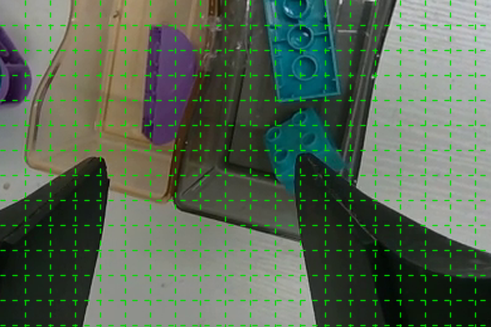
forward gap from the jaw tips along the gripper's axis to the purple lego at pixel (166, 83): 9.2 centimetres.
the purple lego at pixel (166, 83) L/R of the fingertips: Left.
